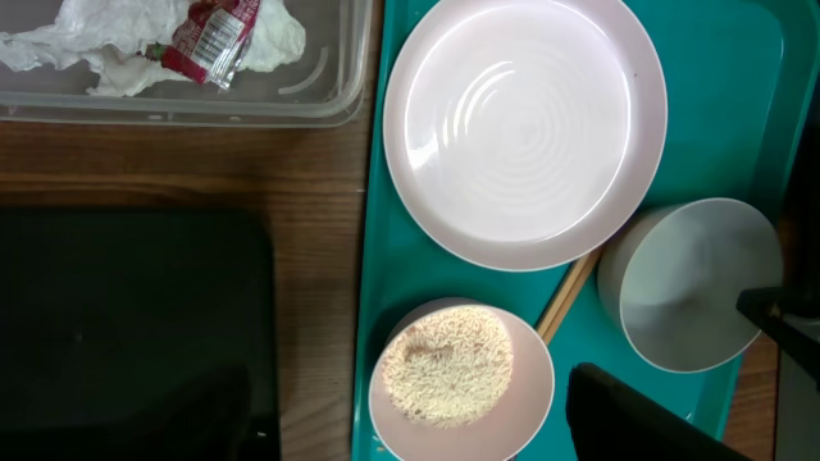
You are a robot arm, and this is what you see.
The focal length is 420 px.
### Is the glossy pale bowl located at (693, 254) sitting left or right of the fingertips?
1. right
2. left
1

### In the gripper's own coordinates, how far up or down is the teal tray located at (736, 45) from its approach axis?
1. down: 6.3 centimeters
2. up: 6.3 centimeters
2

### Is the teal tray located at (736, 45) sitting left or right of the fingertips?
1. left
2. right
2

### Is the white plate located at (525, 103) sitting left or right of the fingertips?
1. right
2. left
1

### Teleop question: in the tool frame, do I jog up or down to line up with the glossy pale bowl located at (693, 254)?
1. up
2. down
2

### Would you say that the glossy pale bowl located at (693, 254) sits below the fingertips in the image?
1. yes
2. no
2

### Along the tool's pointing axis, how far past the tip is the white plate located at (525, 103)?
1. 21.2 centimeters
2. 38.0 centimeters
1

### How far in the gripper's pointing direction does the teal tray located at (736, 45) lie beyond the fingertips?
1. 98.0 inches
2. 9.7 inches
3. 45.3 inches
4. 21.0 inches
2

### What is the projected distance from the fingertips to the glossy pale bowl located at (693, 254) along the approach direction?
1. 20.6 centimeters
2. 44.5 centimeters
1

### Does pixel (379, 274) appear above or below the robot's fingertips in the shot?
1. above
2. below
1

